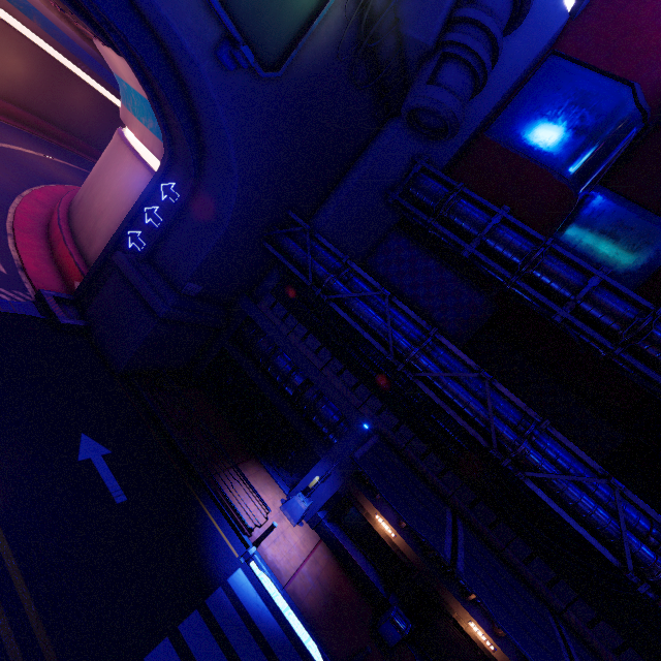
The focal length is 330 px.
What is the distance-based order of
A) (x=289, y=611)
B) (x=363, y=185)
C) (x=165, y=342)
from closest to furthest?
(x=289, y=611) < (x=165, y=342) < (x=363, y=185)

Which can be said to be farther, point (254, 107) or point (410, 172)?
point (410, 172)

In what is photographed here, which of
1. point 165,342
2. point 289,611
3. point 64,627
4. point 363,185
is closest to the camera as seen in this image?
point 64,627

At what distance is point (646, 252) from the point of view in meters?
22.1

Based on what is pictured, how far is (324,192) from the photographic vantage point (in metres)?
17.6

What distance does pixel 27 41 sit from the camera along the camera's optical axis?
31734mm

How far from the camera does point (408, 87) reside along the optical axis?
15.9 meters

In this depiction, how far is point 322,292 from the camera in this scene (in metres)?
15.2

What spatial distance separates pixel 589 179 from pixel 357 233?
12556 mm

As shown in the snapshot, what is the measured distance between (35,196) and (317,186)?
2187 centimetres

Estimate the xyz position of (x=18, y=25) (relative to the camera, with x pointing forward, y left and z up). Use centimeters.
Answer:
(3055, 2888, 2821)

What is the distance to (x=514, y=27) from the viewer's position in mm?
14172

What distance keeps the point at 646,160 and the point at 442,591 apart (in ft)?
95.9

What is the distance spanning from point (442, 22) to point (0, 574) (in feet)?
71.1

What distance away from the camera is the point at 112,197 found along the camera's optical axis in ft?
60.9

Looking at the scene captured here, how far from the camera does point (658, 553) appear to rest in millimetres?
10797

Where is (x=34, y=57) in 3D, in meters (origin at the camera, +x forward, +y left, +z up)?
(33.25, 29.77, 27.48)

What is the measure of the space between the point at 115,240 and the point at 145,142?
5.68 metres

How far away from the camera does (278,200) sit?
50.9ft

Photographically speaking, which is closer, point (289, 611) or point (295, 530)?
point (289, 611)

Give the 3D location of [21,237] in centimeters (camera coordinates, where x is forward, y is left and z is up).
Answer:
(1852, 1733, 524)

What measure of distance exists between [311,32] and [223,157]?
5.12 meters

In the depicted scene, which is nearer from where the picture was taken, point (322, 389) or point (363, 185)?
point (322, 389)
